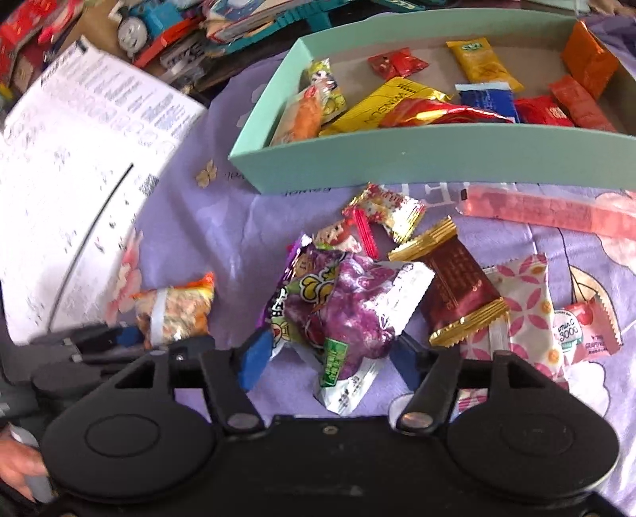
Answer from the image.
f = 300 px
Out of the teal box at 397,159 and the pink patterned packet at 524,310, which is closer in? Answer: pink patterned packet
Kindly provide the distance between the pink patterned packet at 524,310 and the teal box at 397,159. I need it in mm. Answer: 133
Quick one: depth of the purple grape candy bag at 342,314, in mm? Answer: 116
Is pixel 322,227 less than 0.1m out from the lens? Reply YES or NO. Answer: NO.
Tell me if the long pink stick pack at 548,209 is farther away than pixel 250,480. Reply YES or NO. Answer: YES.
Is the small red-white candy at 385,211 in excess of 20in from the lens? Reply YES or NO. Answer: NO.
